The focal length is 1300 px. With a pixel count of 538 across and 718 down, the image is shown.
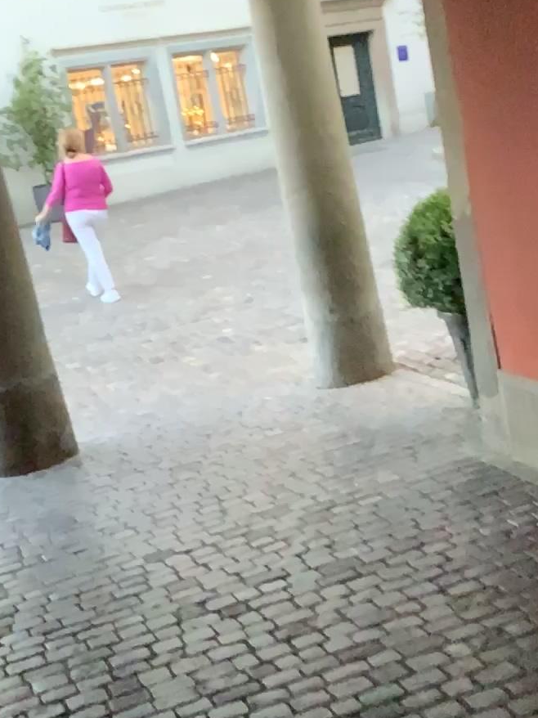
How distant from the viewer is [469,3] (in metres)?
4.34

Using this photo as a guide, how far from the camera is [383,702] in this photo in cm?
305

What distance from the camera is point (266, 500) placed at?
4892mm

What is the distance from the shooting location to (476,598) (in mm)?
3572

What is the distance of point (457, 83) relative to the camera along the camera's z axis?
4.57 meters

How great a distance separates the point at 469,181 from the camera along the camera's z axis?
465cm
